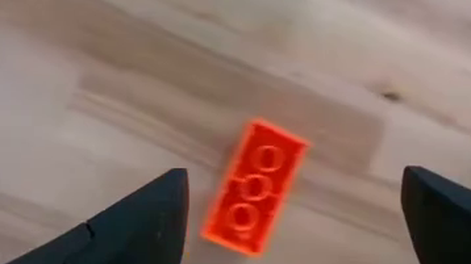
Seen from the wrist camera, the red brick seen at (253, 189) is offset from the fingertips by 0.6in to the left.
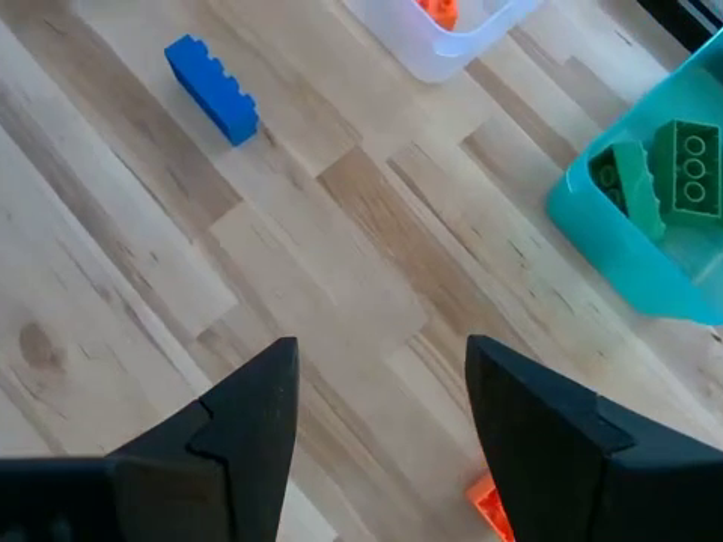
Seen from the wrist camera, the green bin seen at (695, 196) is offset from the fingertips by 8.6in to the right.
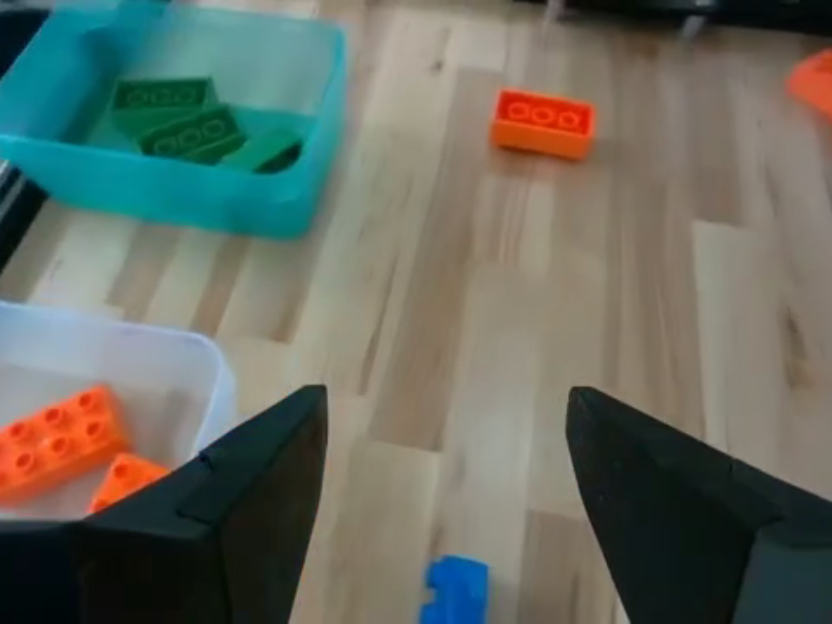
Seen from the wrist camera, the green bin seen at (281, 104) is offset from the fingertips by 3.9in to the left.
